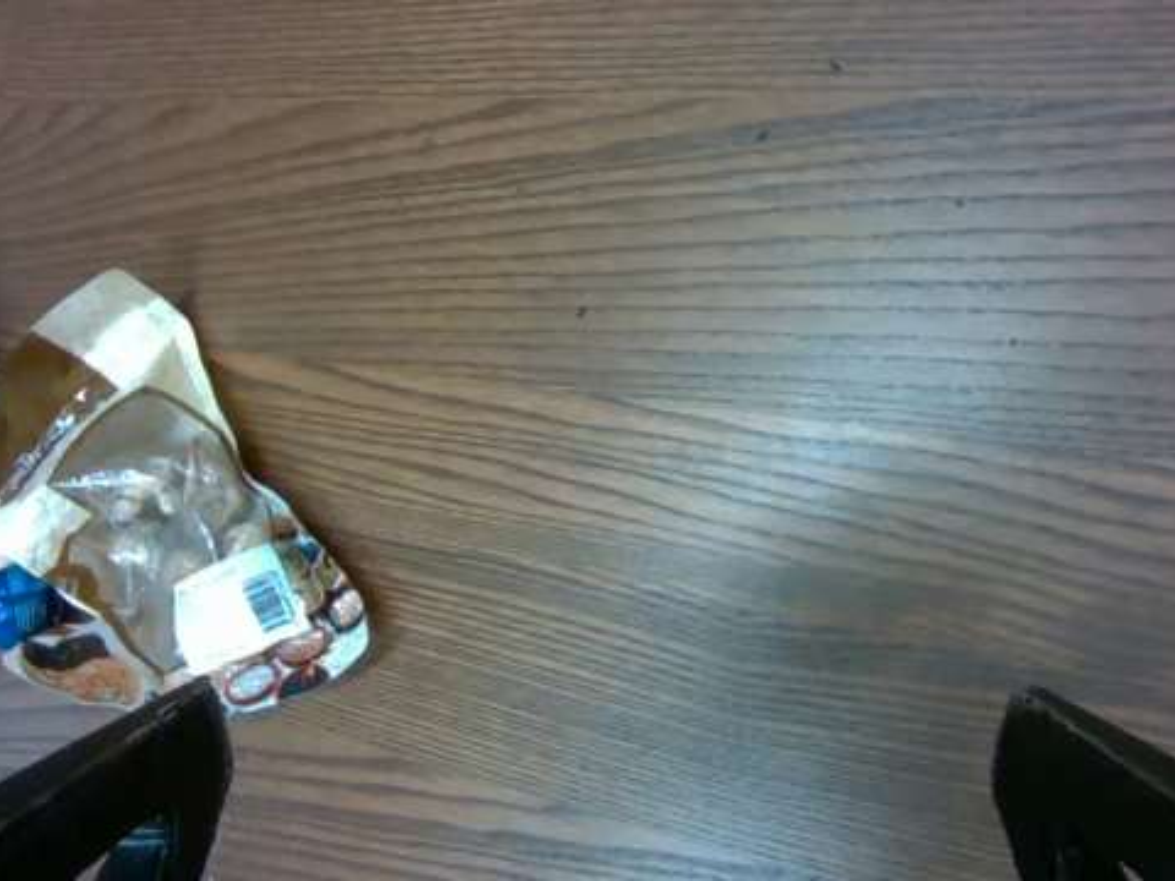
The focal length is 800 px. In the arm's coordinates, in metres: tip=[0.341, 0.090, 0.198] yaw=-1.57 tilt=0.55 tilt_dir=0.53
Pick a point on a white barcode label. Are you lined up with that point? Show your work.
White barcode label: at (236, 600)
Spot straight below the gripper: (773, 552)
Gap right in the picture ≈ -0.212 m
Gap up in the picture ≈ -0.025 m
Picture right, in the arm's axes = (cos(yaw), sin(yaw)) = (cos(-1.57), sin(-1.57)) = (0.001, -1.000)
Picture up, in the arm's axes = (-sin(yaw), cos(yaw)) = (1.000, 0.001)
Move = gap right · picture right + gap up · picture up = -0.212 · (0.001, -1.000) + (-0.025) · (1.000, 0.001) = (-0.025, 0.212) m
New position = tip + move = (0.341, 0.090) + (-0.025, 0.212) = (0.316, 0.302) m
Distance to move = √((-0.025)² + 0.212²) = 0.213 m
Lined up (within 0.02 m)? 0.213 ≥ 0.02, so no
